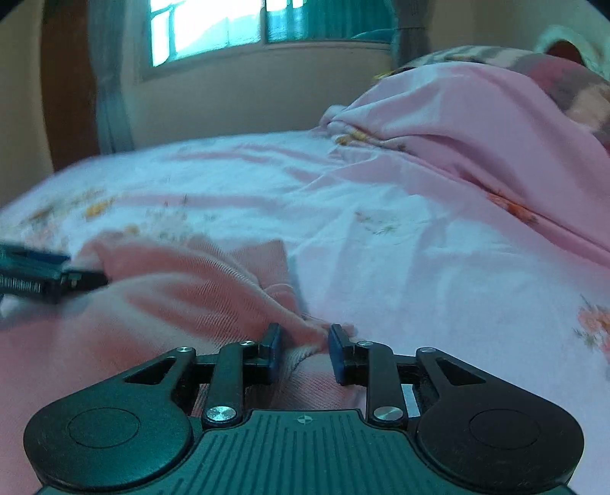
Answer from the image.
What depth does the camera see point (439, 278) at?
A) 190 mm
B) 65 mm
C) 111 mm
A) 190 mm
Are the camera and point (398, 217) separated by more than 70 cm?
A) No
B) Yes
A) No
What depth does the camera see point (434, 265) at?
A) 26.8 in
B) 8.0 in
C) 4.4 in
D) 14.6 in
B) 8.0 in
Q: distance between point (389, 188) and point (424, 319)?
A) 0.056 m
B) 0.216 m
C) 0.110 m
B) 0.216 m
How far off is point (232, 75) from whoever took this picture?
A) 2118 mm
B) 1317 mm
B) 1317 mm
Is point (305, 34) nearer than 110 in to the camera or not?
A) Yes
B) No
A) Yes
